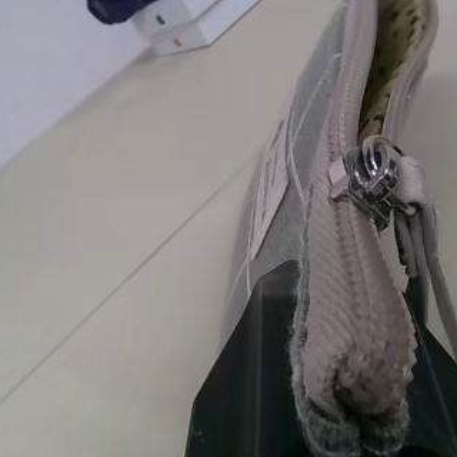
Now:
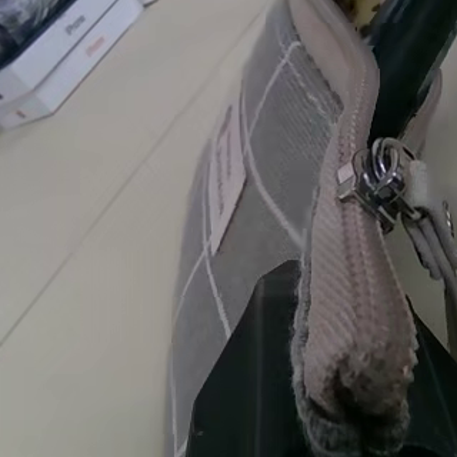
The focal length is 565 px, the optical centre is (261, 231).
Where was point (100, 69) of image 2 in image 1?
[261, 8]
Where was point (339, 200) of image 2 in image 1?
moved
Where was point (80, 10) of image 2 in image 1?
out of view
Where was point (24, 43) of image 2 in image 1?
out of view
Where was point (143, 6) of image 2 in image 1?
out of view
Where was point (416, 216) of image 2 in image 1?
on the gripper
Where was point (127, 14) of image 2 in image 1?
out of view
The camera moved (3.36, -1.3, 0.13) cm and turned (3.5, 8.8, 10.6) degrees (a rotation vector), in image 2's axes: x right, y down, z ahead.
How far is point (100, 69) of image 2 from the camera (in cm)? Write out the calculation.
In image 1: (261, 8)
Lens distortion: small
With the camera's turn undone = (261, 8) rotated by (-3.5, -8.8, -10.6) degrees = (137, 55)
Shift in x = 137 − 100 = 37 px
Pixels from centre = 137 − 261 = -124 px
Depth = (focal length × move right − pixels from centre × move ahead) / shift = (565 × 3.36 − (-124) × 0.13) / 37 = (1898.4 − (-16.12)) / 37 = 1914.52 / 37 = 51.7 cm
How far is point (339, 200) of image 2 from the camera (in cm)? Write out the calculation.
In image 1: it moved, so can't triangulate
Depth by eye ≈ 7.4 cm
